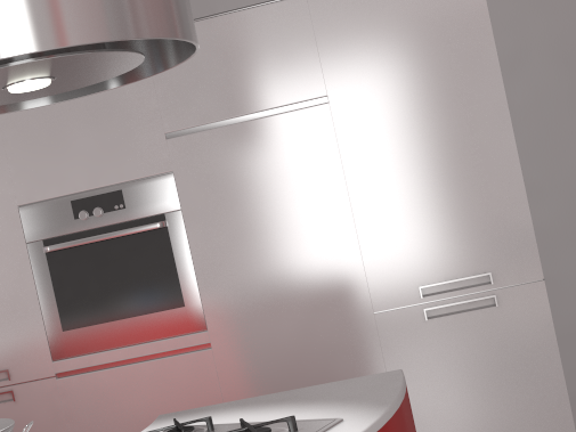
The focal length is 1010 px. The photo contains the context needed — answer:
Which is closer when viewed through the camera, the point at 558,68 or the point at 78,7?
the point at 78,7

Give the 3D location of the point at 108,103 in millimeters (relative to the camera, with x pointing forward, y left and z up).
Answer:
(3671, 655, 415)

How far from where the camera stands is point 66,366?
370 centimetres

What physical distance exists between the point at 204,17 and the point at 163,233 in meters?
0.79

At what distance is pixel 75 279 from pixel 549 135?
176 cm

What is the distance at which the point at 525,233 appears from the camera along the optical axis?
366 centimetres

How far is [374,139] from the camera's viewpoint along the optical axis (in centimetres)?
366

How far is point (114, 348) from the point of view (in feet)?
12.1

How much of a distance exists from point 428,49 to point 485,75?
217 millimetres

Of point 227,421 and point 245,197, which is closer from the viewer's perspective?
point 227,421

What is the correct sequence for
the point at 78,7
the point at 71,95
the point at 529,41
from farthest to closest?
the point at 529,41 → the point at 71,95 → the point at 78,7

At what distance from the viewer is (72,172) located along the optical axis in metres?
3.68

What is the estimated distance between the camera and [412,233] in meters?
3.67

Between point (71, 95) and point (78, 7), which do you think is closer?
point (78, 7)

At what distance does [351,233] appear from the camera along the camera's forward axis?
3673mm

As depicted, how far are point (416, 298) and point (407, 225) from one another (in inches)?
10.3

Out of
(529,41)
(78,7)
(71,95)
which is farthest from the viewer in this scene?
(529,41)

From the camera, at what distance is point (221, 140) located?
3670mm

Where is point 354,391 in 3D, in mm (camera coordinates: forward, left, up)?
(2324, -149, -400)

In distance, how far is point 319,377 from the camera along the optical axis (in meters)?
3.69

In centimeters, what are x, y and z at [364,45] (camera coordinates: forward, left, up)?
(365, -27, 60)

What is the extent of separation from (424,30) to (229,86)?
27.9 inches

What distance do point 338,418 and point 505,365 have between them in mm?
1748
